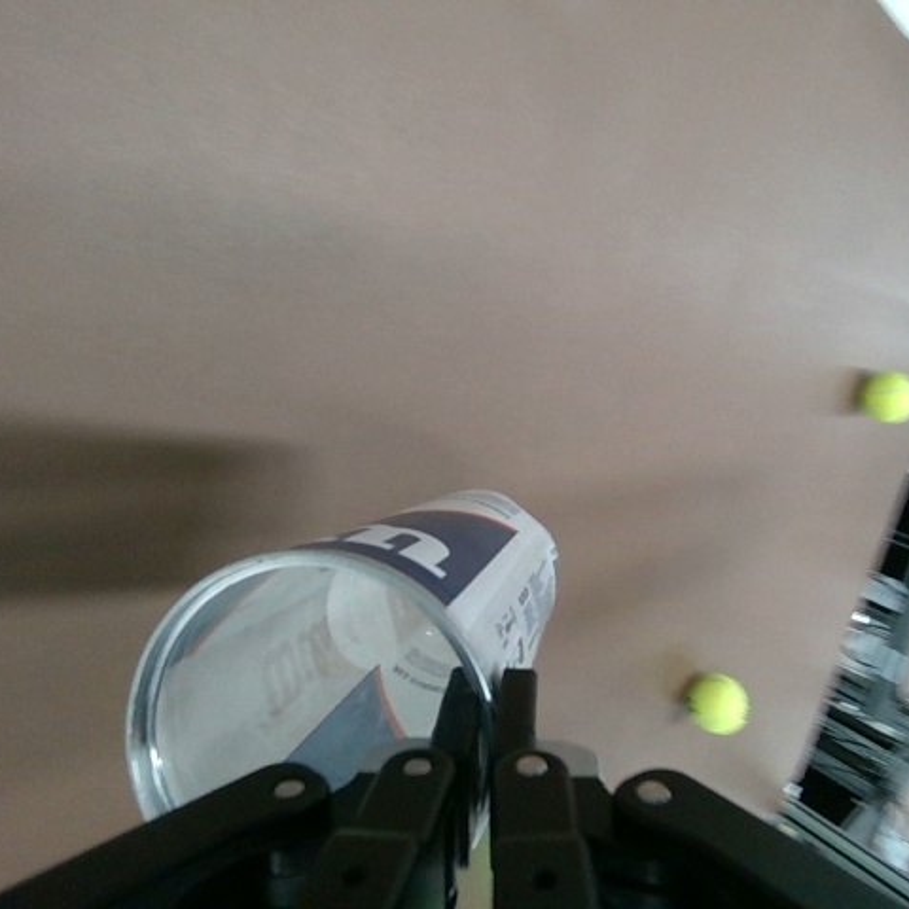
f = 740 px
### What's the minimum gripper opening that fits around the tennis ball at pixel (718, 701)? Tell me briefly.
Probably around 7.1 cm.

### What's the 3D distance the can at pixel (311, 654) to the tennis ball at pixel (718, 701)? Tell me briefly.
Approximately 73.2 cm.

### I'm trying to figure out if the tennis ball at pixel (718, 701) or the can is closer to the camera. Which? Tell me briefly.
Should be the can.

